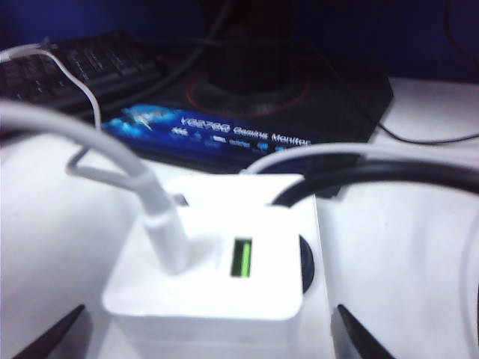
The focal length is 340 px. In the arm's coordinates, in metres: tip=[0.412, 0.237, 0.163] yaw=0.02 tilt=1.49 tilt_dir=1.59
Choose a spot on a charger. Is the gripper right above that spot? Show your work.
Charger: at (213, 273)
Spot straight below the gripper: (212, 310)
Offset right in the picture ≈ 0.004 m
Offset up in the picture ≈ -0.007 m (measured in the arm's xy plane; from this camera angle, the point appears above the landing spot)
Picture right, in the arm's axes = (cos(yaw), sin(yaw)) = (cos(0.02), sin(0.02)) = (1.000, 0.020)
Picture up, in the arm's axes = (-sin(yaw), cos(yaw)) = (-0.020, 1.000)
Move = offset right · picture right + offset up · picture up = 0.004 · (1.000, 0.020) + (-0.007) · (-0.020, 1.000) = (0.004, -0.007) m
Goal = tip + move = (0.412, 0.237) + (0.004, -0.007) = (0.416, 0.230) m
Distance to move = √(0.004² + (-0.007)²) = 0.008 m
Lined up (within 0.02 m)? 0.008 < 0.02, so yes
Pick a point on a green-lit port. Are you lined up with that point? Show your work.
Green-lit port: at (241, 257)
Spot straight below the gripper: (212, 310)
Offset right in the picture ≈ 0.010 m
Offset up in the picture ≈ -0.002 m
Picture right, in the arm's axes = (cos(yaw), sin(yaw)) = (cos(0.02), sin(0.02)) = (1.000, 0.020)
Picture up, in the arm's axes = (-sin(yaw), cos(yaw)) = (-0.020, 1.000)
Move = offset right · picture right + offset up · picture up = 0.010 · (1.000, 0.020) + (-0.002) · (-0.020, 1.000) = (0.010, -0.002) m
Goal = tip + move = (0.412, 0.237) + (0.010, -0.002) = (0.422, 0.235) m
Distance to move = √(0.010² + (-0.002)²) = 0.010 m
Lined up (within 0.02 m)? 0.010 < 0.02, so yes
